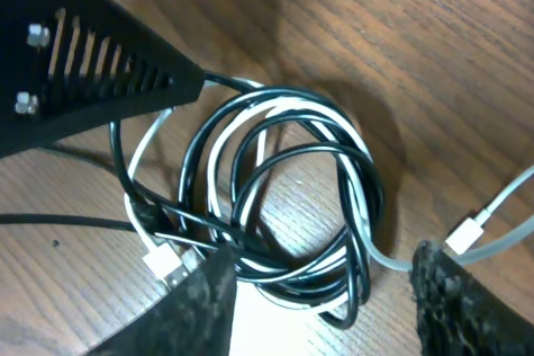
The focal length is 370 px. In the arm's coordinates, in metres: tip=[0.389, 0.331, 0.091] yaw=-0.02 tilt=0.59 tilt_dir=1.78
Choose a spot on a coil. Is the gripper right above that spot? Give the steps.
Coil: at (287, 177)
Going straight down, the gripper lands at: (340, 254)
Offset right in the picture: about -0.031 m
Offset up in the picture: about 0.036 m
Picture right, in the arm's axes = (cos(yaw), sin(yaw)) = (cos(-0.02), sin(-0.02)) = (1.000, -0.020)
Picture up, in the arm's axes = (-sin(yaw), cos(yaw)) = (0.020, 1.000)
Move = offset right * picture right + offset up * picture up = -0.031 * (1.000, -0.020) + 0.036 * (0.020, 1.000) = (-0.030, 0.037) m
New position = tip + move = (0.389, 0.331) + (-0.030, 0.037) = (0.359, 0.368) m
Distance to move = sqrt((-0.030)^2 + 0.037^2) = 0.048 m
Lined up (within 0.02 m)? 0.048 >= 0.02, so no
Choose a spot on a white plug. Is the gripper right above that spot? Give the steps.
White plug: at (469, 232)
Going straight down, the gripper lands at: (340, 254)
Offset right in the picture: about 0.061 m
Offset up in the picture: about 0.008 m
Picture right, in the arm's axes = (cos(yaw), sin(yaw)) = (cos(-0.02), sin(-0.02)) = (1.000, -0.020)
Picture up, in the arm's axes = (-sin(yaw), cos(yaw)) = (0.020, 1.000)
Move = offset right * picture right + offset up * picture up = 0.061 * (1.000, -0.020) + 0.008 * (0.020, 1.000) = (0.061, 0.007) m
New position = tip + move = (0.389, 0.331) + (0.061, 0.007) = (0.450, 0.338) m
Distance to move = sqrt(0.061^2 + 0.007^2) = 0.061 m
Lined up (within 0.02 m)? 0.061 >= 0.02, so no
